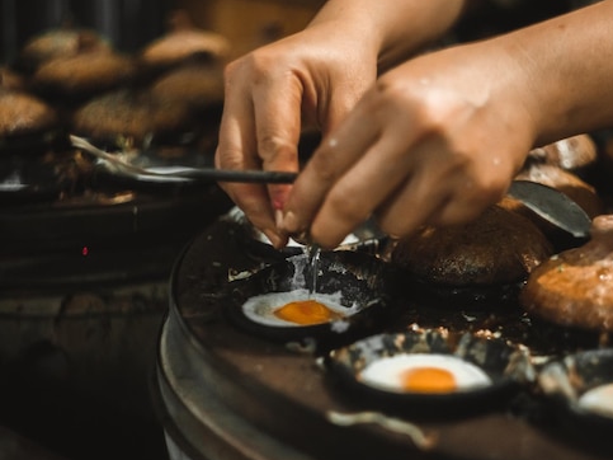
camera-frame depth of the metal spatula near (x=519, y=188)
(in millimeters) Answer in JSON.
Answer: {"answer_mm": 751}
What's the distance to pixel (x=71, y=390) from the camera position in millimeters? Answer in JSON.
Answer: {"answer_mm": 850}
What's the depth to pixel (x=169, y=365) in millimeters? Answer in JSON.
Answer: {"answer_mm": 637}
